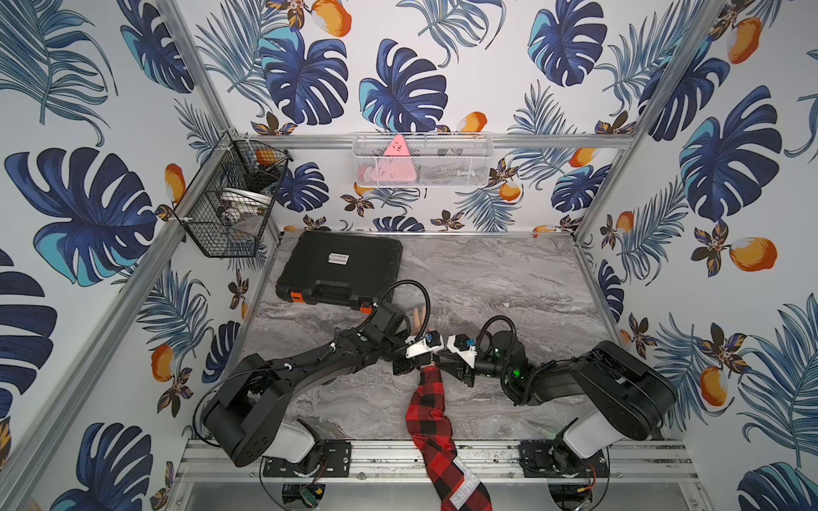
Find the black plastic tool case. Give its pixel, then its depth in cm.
(351, 268), 106.7 cm
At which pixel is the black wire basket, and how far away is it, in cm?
(226, 209), 84.5 cm
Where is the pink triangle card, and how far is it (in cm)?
(396, 165), 92.8 cm
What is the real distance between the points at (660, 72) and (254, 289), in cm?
136.7
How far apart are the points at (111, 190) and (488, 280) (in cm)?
99.2
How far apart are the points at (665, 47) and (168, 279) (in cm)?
130.4
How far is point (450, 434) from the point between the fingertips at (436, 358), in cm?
18.2
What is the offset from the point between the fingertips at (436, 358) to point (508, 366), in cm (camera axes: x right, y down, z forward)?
15.0, -2.1, -13.5
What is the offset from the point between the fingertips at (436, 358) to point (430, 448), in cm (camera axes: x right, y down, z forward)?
-2.1, 18.9, -8.9
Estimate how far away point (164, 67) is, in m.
0.714
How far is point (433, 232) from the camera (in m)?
1.289
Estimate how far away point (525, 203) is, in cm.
117.1
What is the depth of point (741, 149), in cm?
64.7
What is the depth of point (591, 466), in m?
0.748
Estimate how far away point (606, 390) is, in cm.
47.4
